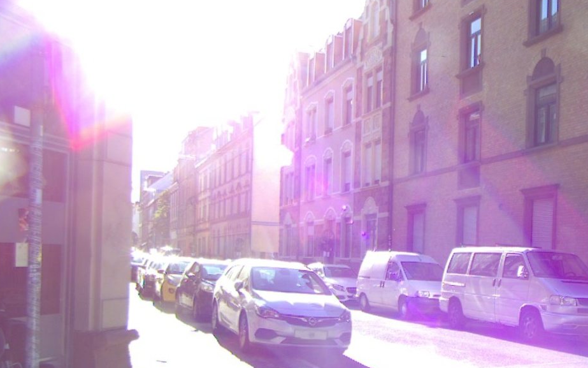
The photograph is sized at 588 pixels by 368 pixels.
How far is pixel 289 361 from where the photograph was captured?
29.6 feet

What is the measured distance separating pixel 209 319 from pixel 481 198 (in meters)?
11.9

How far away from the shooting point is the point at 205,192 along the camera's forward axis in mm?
72880

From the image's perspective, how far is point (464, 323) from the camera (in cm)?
1470

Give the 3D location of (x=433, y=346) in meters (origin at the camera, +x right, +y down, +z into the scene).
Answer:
(2.40, 2.70, 10.49)

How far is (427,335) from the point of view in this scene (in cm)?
1198

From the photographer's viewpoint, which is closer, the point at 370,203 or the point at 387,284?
the point at 387,284

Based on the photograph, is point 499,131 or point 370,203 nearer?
point 499,131

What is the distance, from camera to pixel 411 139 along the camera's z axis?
26.6 metres

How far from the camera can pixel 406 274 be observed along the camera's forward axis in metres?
17.1

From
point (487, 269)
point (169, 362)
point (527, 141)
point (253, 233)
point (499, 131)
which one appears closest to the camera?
point (169, 362)

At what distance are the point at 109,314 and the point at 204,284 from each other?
27.6 ft

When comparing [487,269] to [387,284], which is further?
[387,284]

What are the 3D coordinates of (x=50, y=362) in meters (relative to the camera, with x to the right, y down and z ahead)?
(-2.43, 1.74, 6.58)

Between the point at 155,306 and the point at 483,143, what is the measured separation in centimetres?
1175

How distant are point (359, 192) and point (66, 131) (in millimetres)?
24623

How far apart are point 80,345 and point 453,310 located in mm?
9803

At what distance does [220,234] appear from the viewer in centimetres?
6337

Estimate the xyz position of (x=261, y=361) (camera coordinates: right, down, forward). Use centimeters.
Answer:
(-47, 244, 893)

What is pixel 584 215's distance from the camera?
1629cm

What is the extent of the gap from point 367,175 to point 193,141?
53474 millimetres

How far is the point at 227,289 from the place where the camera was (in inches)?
452

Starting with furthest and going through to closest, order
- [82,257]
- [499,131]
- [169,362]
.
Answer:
1. [499,131]
2. [169,362]
3. [82,257]
